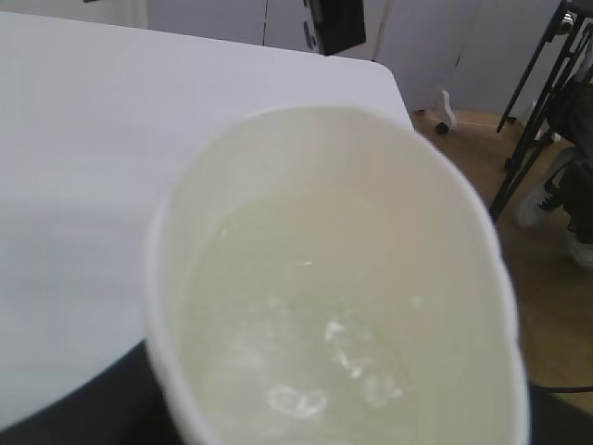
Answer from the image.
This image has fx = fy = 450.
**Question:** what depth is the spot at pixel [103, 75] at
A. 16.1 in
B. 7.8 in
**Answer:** A

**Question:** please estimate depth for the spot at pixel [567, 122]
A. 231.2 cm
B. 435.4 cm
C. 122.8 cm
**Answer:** C

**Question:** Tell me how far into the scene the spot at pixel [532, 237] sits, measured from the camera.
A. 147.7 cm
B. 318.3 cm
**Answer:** A

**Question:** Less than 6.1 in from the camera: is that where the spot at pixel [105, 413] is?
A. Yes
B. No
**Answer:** A

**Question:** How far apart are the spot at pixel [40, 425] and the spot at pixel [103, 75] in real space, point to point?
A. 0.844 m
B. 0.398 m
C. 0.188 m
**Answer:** B

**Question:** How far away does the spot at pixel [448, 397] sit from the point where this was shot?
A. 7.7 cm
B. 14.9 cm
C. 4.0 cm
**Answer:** A

